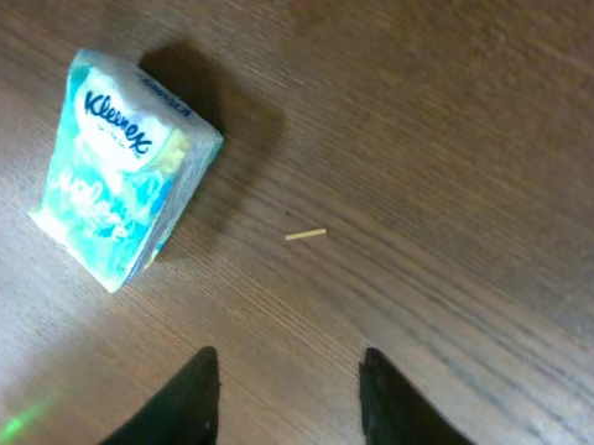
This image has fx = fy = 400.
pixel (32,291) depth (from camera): 222 mm.
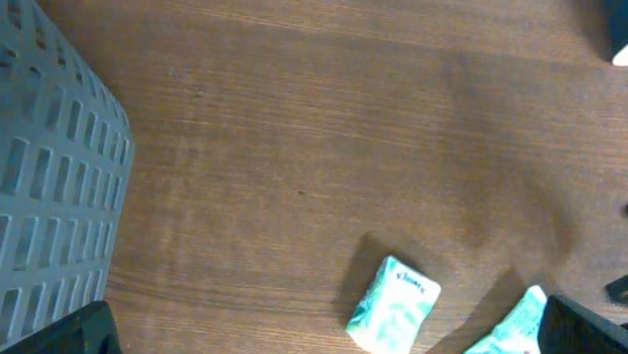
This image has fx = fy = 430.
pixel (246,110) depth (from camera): 413 mm.
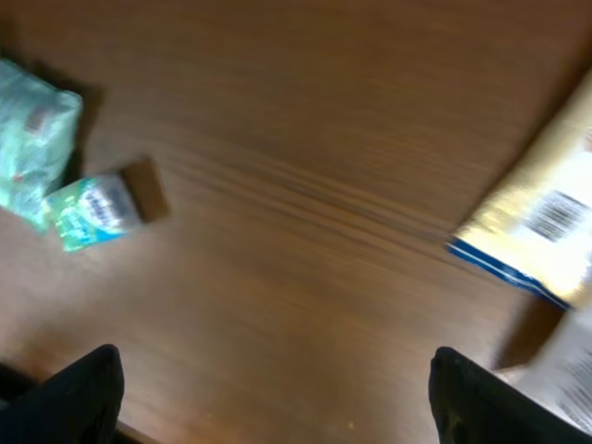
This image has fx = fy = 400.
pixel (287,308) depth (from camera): 320 mm.
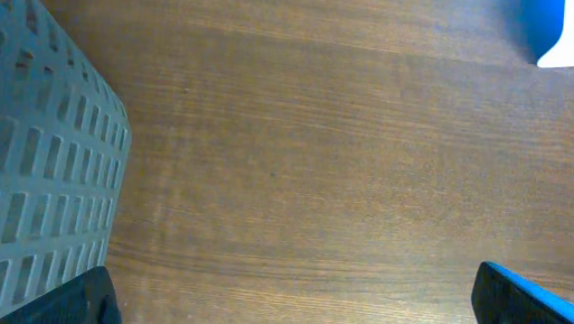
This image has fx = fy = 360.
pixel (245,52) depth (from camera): 423 mm.
